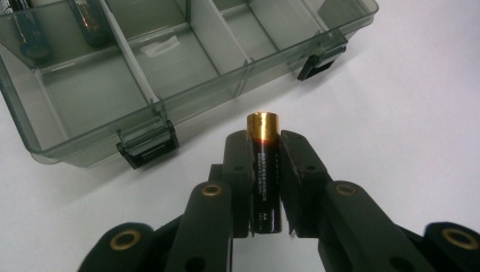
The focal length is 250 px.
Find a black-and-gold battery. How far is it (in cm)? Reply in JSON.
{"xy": [262, 121], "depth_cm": 9.0}
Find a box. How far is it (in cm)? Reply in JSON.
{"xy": [119, 66], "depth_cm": 14.8}
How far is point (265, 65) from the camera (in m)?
0.128
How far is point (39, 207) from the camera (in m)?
0.120
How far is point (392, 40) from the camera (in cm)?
20.7
